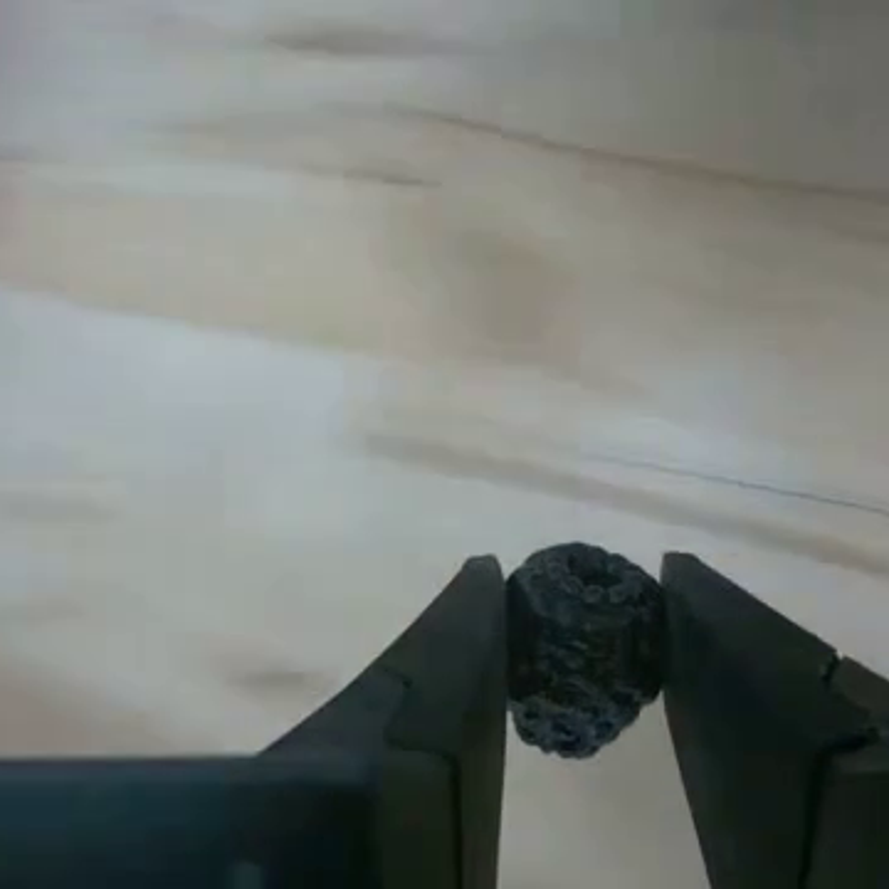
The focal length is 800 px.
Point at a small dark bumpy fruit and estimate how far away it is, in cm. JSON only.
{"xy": [581, 648], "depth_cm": 9.8}
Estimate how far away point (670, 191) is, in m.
0.169
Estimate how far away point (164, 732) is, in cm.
18.2
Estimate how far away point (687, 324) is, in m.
0.162
